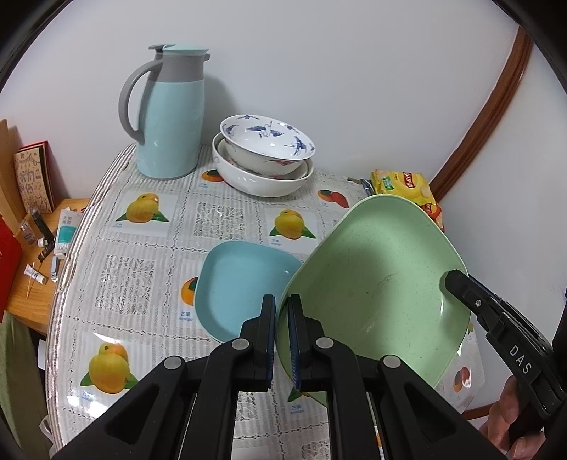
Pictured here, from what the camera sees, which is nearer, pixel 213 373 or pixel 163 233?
pixel 213 373

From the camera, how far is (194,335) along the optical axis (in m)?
0.219

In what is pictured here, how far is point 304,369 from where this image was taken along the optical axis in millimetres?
68

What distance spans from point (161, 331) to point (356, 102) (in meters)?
0.578

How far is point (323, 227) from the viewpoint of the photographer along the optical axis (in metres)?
0.395

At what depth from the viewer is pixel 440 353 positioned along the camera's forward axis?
0.404ft

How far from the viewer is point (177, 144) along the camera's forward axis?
306 mm

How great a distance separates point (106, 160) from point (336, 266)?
1.903 feet

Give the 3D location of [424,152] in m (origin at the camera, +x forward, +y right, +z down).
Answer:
(0.546, 0.471, -0.307)

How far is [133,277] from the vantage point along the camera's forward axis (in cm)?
22.7

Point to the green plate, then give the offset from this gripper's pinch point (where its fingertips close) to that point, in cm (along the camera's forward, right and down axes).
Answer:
(375, 283), offset (1.5, 6.9, -0.8)

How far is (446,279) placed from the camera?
134mm

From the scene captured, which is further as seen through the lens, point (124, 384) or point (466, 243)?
point (466, 243)

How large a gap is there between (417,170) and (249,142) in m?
0.572

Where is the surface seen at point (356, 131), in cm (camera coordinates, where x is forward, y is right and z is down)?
(47.9, 19.7, -29.6)

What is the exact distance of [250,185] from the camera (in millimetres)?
334

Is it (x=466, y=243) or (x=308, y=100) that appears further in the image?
(x=466, y=243)

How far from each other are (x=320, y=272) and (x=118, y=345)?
231 millimetres
